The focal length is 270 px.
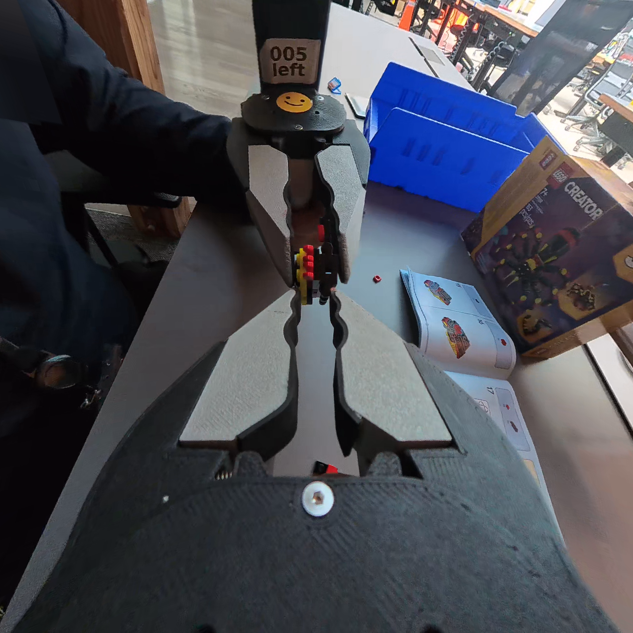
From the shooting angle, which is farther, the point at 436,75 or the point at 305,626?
the point at 436,75

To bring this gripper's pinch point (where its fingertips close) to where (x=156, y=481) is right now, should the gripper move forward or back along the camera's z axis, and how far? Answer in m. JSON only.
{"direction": "back", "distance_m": 0.097}

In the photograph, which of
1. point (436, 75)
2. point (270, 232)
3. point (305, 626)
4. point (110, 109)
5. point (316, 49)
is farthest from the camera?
point (436, 75)

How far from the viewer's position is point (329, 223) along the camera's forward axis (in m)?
0.158

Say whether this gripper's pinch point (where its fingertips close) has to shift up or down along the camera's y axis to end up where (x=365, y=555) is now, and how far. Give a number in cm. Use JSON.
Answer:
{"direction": "down", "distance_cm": 5.3}

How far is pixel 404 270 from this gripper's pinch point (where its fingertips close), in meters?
0.211

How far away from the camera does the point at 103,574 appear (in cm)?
4.1

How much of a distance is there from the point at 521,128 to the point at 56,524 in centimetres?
79.1

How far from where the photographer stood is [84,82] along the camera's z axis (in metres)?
0.268

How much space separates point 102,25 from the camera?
66.3cm

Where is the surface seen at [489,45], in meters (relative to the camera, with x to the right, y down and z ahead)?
(2.254, -3.539, 3.462)

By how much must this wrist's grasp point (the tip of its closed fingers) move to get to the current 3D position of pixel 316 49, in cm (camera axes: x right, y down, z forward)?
(0.0, -16.2, 2.2)

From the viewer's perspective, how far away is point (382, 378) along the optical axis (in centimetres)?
8.1

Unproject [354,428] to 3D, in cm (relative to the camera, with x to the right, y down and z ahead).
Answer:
(1.0, 3.0, 7.0)

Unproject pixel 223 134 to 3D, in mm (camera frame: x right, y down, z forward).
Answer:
(-99, -193, 281)

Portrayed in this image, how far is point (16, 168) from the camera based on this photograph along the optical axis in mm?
192

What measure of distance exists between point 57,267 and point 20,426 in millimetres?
124

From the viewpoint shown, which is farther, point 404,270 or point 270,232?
point 404,270

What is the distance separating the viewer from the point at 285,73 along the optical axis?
18.9 cm

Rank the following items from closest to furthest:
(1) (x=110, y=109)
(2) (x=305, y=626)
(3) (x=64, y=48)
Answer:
(2) (x=305, y=626) → (3) (x=64, y=48) → (1) (x=110, y=109)

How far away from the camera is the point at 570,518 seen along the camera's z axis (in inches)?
8.36

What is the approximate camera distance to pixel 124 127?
29.7cm

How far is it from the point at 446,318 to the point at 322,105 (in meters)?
0.218

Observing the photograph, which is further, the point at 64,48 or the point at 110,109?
the point at 110,109

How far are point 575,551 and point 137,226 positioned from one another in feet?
4.837

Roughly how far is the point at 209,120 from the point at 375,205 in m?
0.234

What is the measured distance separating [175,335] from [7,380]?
0.107 meters
